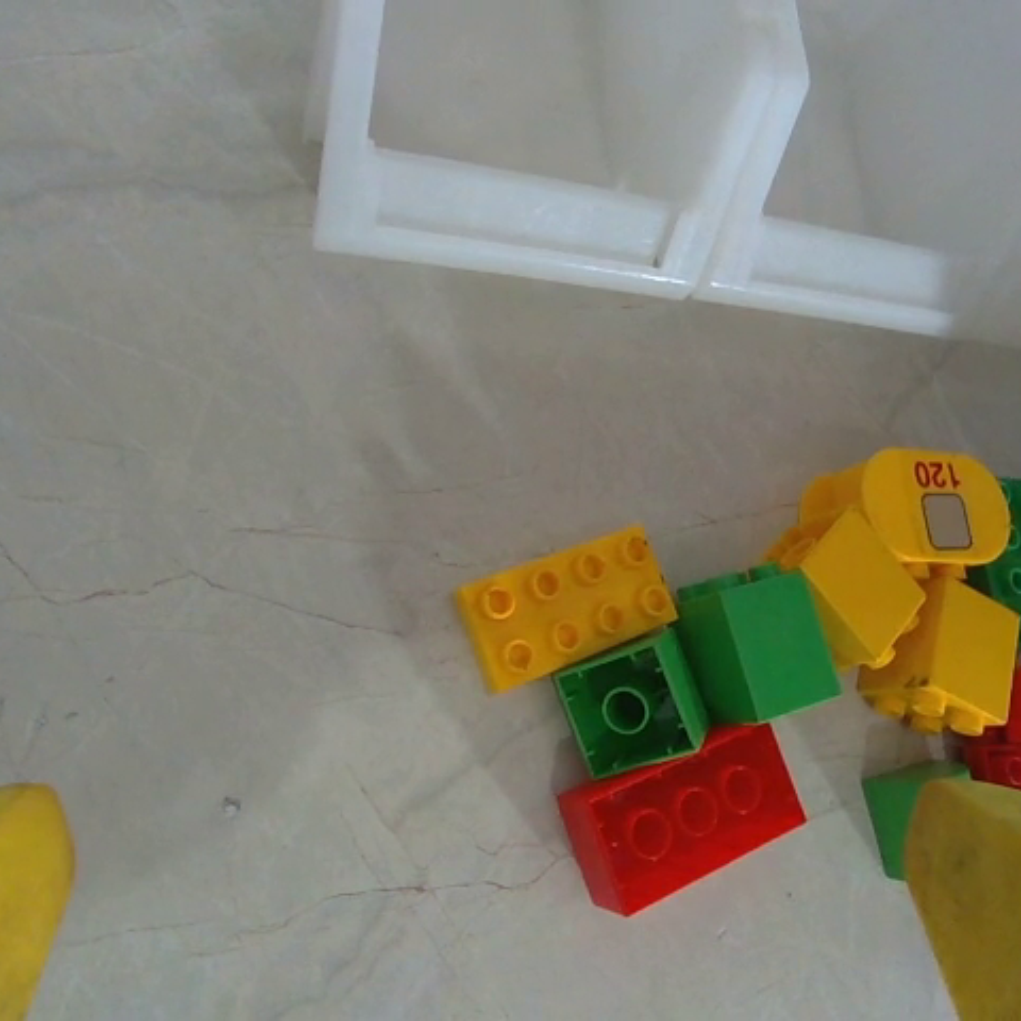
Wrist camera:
To turn away from the long red brick at (681,813), should the wrist camera pan left or right? Format: JSON
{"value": "left"}
Which side, left or right, should the arm veer to avoid clipping the long red brick at (681,813)? Format: JSON
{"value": "left"}
